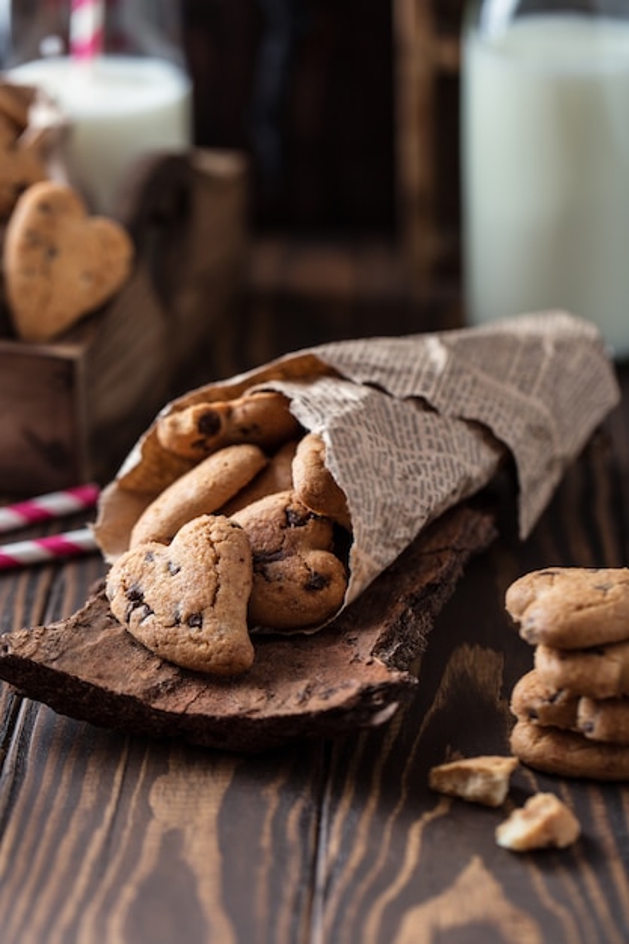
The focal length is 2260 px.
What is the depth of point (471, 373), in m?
0.930
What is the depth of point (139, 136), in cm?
113.3
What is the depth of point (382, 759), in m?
0.791
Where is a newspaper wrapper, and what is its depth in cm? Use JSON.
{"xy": [412, 426], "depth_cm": 88.2}
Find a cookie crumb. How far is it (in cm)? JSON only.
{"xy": [474, 778], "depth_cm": 76.9}
